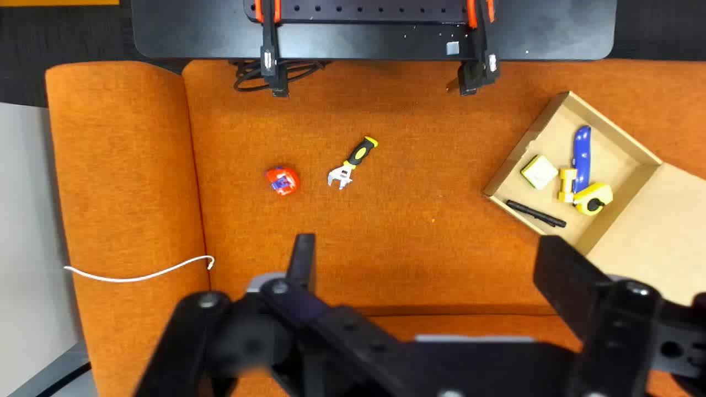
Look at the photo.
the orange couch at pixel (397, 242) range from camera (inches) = 34
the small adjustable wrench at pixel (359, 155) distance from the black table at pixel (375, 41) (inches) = 12
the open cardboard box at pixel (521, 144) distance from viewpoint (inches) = 32
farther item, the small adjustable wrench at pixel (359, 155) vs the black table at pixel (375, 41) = small adjustable wrench
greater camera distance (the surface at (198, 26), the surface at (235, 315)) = surface at (198, 26)
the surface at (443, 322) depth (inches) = 34
